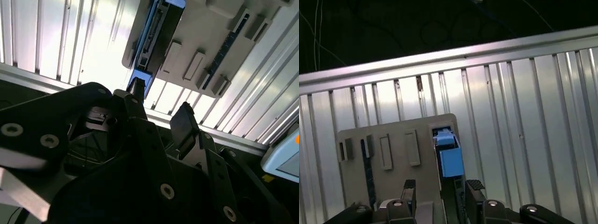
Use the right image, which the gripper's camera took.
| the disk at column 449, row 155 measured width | 22 mm. |
